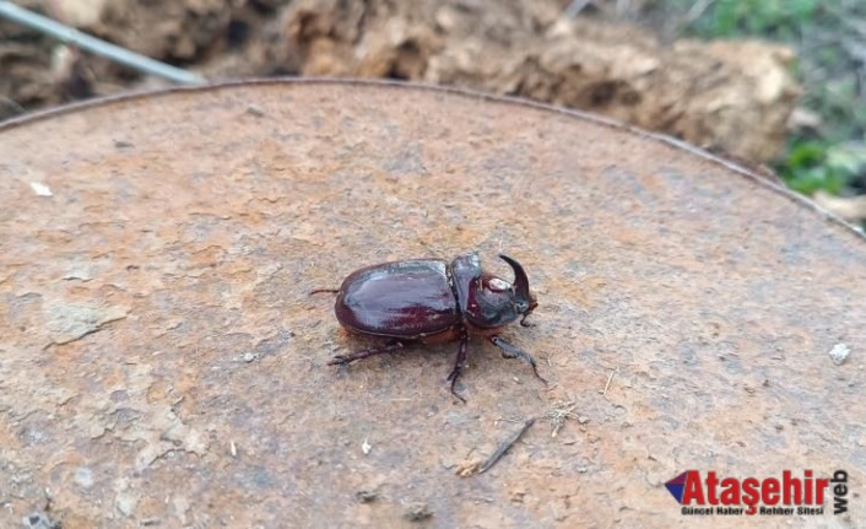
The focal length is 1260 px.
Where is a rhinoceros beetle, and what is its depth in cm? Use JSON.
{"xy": [433, 307], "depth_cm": 21.1}
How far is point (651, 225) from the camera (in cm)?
24.1
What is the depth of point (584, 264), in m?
0.229
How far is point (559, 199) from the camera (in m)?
0.246
